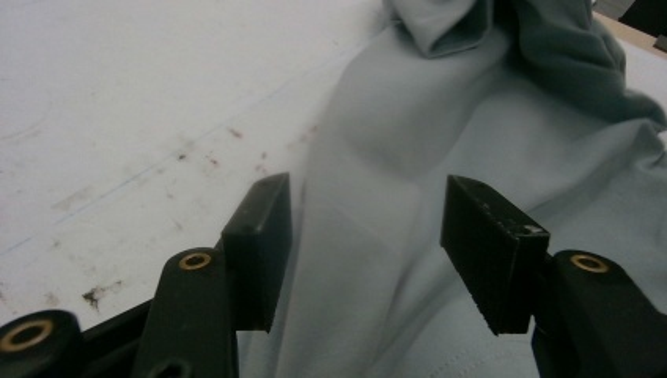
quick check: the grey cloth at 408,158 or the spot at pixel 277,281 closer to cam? the spot at pixel 277,281
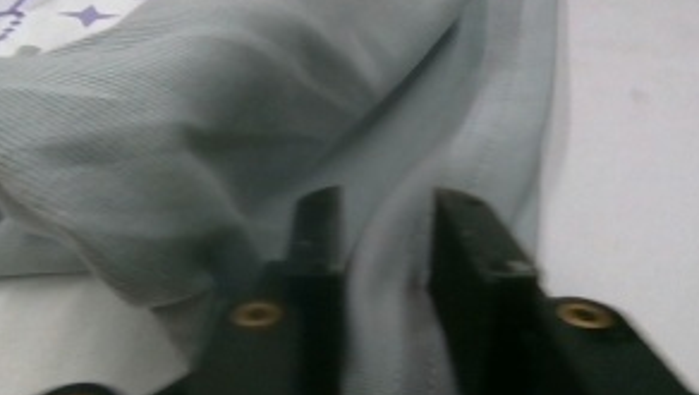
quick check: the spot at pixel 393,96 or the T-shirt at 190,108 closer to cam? the T-shirt at 190,108
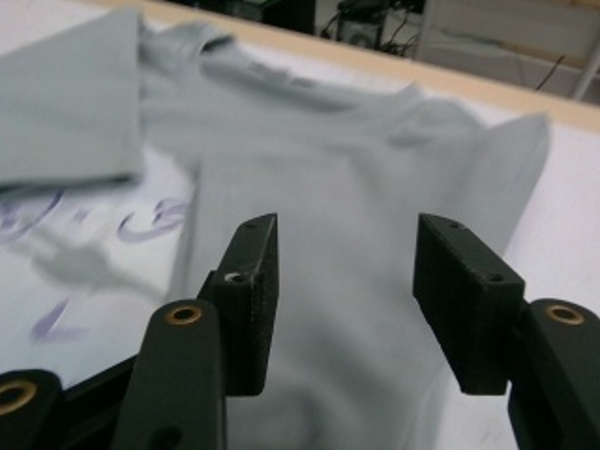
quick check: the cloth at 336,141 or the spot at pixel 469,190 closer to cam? the spot at pixel 469,190
